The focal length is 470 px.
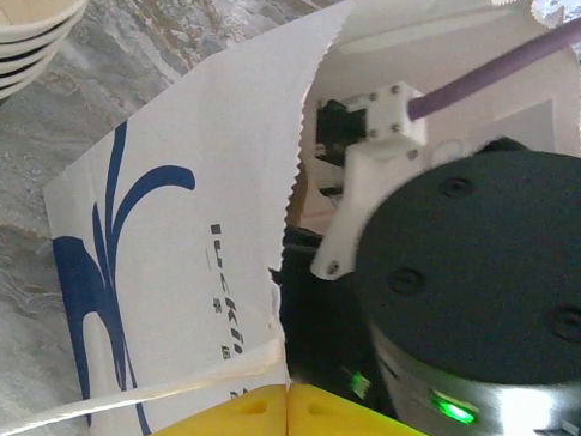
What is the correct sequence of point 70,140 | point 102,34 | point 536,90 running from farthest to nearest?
point 102,34, point 70,140, point 536,90

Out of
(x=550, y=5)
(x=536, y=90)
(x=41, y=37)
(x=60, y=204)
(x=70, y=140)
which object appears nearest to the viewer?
(x=536, y=90)

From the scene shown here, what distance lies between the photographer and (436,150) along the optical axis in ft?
0.606

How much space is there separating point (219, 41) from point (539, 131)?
1.105 feet

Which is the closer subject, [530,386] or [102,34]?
[530,386]

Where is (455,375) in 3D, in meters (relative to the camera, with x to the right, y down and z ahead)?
(0.027, 0.025, 0.075)

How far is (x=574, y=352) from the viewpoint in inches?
2.84

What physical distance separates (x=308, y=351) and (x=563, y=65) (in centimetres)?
12.8

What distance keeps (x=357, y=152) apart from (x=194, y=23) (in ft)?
0.985

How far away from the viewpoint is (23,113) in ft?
1.052

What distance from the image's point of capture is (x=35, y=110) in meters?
0.326

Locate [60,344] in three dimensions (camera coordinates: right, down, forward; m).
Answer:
(-0.160, 0.088, 0.317)

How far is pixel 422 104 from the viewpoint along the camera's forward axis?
163 millimetres

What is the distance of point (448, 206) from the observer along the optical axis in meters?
0.097

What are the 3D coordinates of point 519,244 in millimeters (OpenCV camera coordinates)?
(41, 5, 85)

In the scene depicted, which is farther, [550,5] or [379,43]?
[550,5]

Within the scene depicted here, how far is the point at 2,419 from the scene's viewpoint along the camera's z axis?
291 millimetres

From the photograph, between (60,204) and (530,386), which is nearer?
(530,386)

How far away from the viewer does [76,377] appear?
32.1 cm

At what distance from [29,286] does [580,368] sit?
1.071 feet

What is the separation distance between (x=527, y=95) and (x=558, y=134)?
0.054ft

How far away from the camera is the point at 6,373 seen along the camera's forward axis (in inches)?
11.62

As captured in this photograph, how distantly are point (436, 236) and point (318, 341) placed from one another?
0.089m
